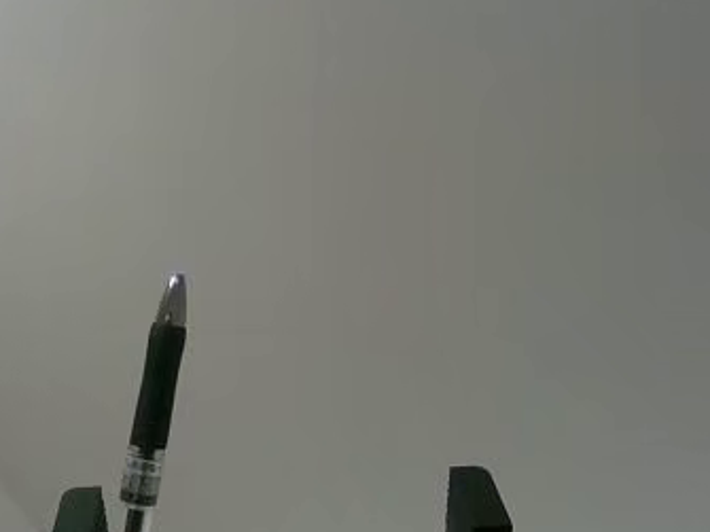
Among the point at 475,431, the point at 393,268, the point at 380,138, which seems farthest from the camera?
the point at 475,431

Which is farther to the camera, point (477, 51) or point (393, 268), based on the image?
point (393, 268)

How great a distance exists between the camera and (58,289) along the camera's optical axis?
568 millimetres

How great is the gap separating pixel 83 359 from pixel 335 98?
337 millimetres

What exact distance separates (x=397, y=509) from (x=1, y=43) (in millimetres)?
376

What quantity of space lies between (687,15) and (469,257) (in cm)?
14.7

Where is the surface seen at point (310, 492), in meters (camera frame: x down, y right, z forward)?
(0.158, -0.032, 0.582)

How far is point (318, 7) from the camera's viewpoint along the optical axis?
0.354 meters

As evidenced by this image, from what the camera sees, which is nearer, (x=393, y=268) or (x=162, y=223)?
(x=393, y=268)

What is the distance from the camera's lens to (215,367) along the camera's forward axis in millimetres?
544

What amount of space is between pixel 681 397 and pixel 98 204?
1.096 feet

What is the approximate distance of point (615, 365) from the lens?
0.408m

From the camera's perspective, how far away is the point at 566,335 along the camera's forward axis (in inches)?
16.13

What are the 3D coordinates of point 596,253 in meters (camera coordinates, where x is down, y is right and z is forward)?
(-0.006, 0.103, 0.375)

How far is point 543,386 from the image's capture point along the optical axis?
0.435 meters

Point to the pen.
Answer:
[151, 401]

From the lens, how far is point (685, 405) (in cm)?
40.4

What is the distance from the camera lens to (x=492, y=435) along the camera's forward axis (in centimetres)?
47.3
